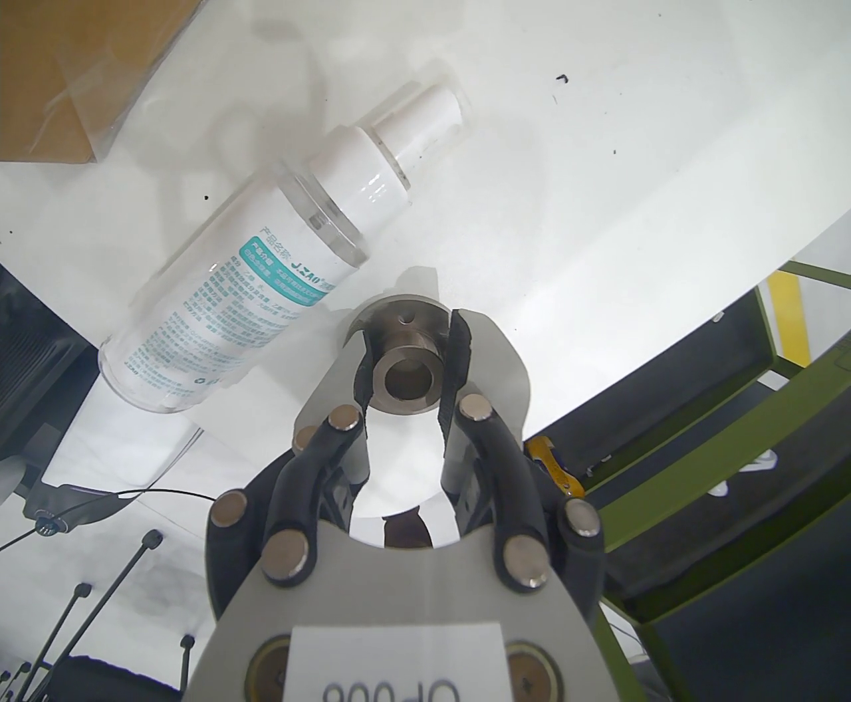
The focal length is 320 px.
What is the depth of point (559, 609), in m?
0.051
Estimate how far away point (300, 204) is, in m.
0.088
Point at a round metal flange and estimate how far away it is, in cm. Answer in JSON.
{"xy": [406, 330], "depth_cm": 12.2}
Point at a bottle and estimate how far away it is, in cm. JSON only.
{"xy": [284, 240], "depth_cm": 9.0}
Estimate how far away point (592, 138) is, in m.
0.113
